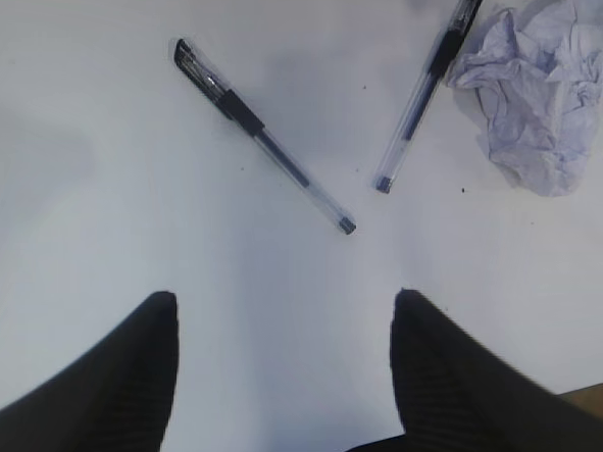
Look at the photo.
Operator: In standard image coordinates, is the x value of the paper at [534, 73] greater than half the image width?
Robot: yes
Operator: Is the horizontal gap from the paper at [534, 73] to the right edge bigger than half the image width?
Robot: no
